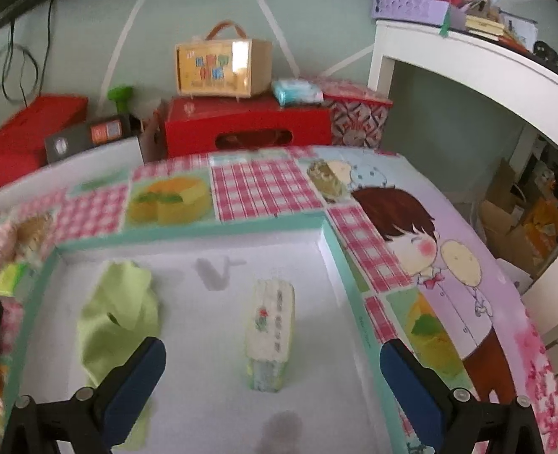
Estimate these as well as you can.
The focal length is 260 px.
Input: quick check: the tissue pack at x=270, y=333 or pixel x=241, y=110 closer to cam?
Output: The tissue pack at x=270, y=333
Input: For this image, is pixel x=310, y=56 less than 0.95m away from the camera? (yes/no)
Output: Yes
Input: between pixel x=445, y=447 and pixel x=351, y=353 which is further from camera
Output: Pixel x=351, y=353
Input: What's the depth to pixel x=451, y=116?
Output: Approx. 0.830m
Input: Is pixel x=298, y=276 more remote from the camera than pixel x=310, y=82? (yes/no)
Output: No
